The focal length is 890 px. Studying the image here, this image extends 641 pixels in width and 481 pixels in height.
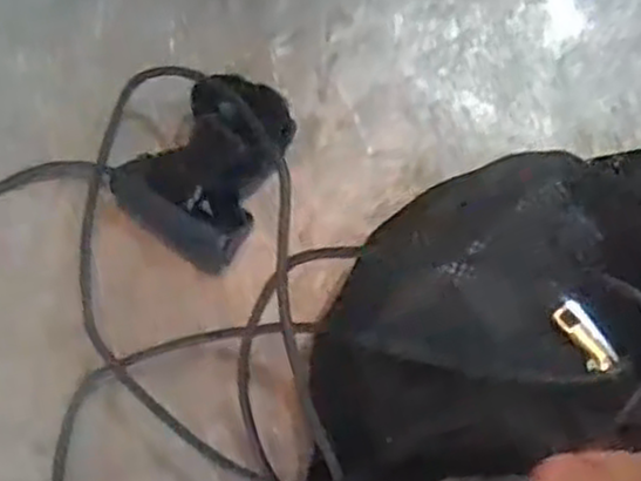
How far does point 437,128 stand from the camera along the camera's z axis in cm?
48.4

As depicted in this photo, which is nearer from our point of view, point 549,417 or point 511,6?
point 549,417

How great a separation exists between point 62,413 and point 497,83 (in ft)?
0.942

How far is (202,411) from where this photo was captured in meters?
0.455

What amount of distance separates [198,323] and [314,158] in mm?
107

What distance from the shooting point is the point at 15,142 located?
0.468 m

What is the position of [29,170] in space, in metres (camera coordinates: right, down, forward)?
(-0.154, -0.037, 0.466)

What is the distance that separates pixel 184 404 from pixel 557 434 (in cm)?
18.3

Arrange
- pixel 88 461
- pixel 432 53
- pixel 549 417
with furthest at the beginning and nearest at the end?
pixel 432 53, pixel 88 461, pixel 549 417

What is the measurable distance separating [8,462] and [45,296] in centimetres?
8.5

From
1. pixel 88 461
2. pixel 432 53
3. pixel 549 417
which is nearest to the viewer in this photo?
pixel 549 417

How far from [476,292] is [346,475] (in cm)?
10.2

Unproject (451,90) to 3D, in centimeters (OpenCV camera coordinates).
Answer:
(7.1, -8.1, 48.6)

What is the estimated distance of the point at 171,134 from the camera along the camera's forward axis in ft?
1.581

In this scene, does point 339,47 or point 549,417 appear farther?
point 339,47

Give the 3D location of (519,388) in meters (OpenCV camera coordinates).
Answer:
(0.086, 0.064, 0.392)

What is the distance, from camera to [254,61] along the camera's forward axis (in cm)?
48.2

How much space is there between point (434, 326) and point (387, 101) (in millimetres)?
138

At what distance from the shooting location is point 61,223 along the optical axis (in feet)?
1.507

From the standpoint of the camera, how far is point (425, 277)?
1.375 feet

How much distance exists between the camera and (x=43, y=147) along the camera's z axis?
468 mm

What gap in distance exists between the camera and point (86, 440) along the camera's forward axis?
0.445m
